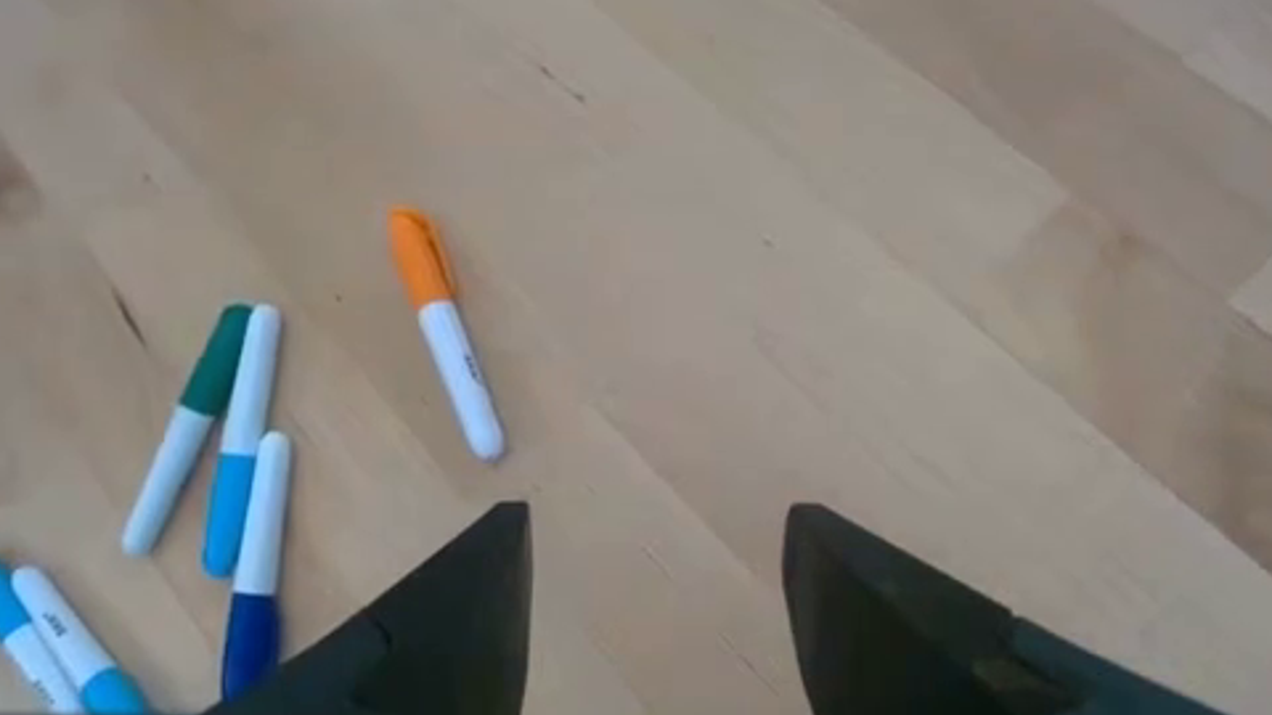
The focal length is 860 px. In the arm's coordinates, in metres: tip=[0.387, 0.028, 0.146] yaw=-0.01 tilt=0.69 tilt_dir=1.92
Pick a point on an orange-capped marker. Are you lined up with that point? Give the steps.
Orange-capped marker: pixel (443, 332)
Spot straight below the gripper: (759, 608)
Error right in the picture: about -0.091 m
Error up in the picture: about 0.085 m
Picture right, in the arm's axes = (cos(yaw), sin(yaw)) = (cos(-0.01), sin(-0.01)) = (1.000, -0.010)
Picture up, in the arm's axes = (-sin(yaw), cos(yaw)) = (0.010, 1.000)
Move = error right * picture right + error up * picture up = -0.091 * (1.000, -0.010) + 0.085 * (0.010, 1.000) = (-0.090, 0.086) m
Goal = tip + move = (0.387, 0.028) + (-0.090, 0.086) = (0.297, 0.114) m
Distance to move = sqrt((-0.090)^2 + 0.086^2) = 0.124 m
Lined up (within 0.02 m)? 0.124 >= 0.02, so no
